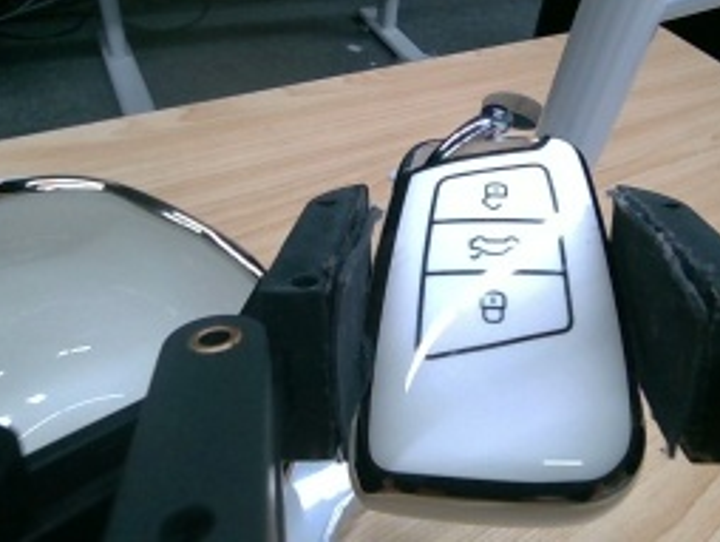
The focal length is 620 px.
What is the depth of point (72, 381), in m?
0.207
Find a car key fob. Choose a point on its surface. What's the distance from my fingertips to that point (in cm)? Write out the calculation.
Where the fingertips would meet: at (483, 242), depth: about 11.4 cm
Car key fob: at (500, 438), depth: about 7.9 cm
Forward = object depth - fingertip depth = 7.9 - 11.4 = -3.5 cm
Right of the fingertips: about -0.1 cm
Down from the fingertips: about 2.3 cm
Total distance = sqrt(forward^2 + right^2 + down^2) = sqrt((-3.5)^2 + (-0.1)^2 + 2.3^2) = 4.2 cm
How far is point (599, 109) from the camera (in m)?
0.162
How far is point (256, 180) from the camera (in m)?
0.359
